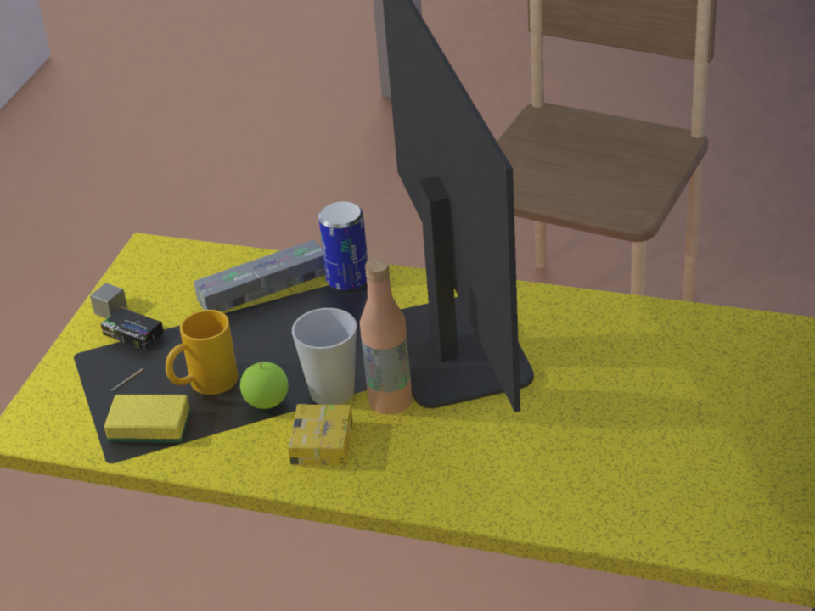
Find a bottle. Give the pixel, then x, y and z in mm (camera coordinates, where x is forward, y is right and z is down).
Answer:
[385, 344], at (2058, -29, 51)

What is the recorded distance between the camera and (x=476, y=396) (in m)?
2.141

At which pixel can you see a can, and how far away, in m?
(344, 245), 2.303 m

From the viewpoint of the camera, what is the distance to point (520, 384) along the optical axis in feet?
7.053

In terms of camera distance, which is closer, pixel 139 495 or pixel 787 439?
pixel 787 439

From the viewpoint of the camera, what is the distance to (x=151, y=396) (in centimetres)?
215.1

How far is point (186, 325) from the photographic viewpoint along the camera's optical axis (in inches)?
85.62

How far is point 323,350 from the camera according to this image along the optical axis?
6.818ft

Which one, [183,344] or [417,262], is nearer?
[183,344]

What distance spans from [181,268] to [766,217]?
2016 millimetres

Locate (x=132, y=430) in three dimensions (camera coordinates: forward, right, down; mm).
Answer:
(2109, -370, 168)

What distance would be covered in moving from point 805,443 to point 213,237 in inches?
91.63

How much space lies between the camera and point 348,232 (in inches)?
90.22

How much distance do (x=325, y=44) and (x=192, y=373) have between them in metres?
2.848

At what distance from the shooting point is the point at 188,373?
2.202 metres

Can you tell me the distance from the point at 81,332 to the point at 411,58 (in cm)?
65.3

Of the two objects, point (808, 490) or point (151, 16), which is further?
point (151, 16)

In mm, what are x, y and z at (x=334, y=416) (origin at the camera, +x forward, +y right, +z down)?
(2092, -98, 147)

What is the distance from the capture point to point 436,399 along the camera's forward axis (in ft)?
7.008
